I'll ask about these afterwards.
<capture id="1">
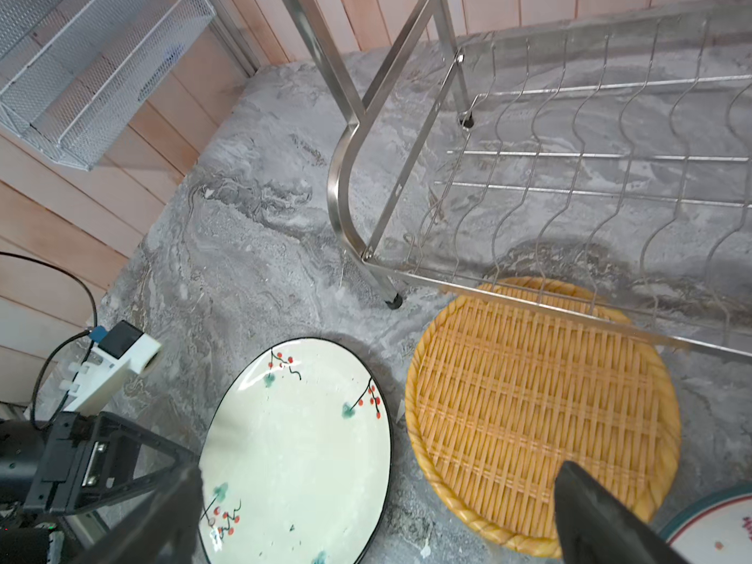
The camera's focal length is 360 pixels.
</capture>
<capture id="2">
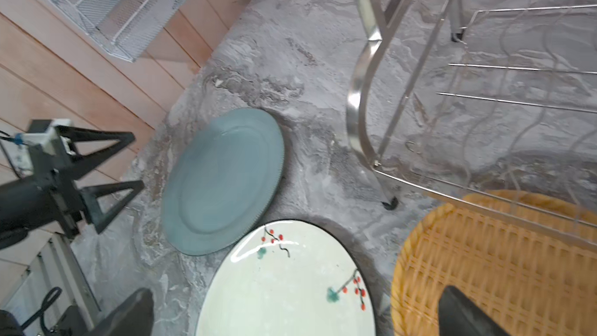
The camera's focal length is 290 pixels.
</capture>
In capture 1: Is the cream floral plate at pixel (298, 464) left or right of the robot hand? left
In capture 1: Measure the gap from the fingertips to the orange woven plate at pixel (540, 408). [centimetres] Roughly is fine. 21
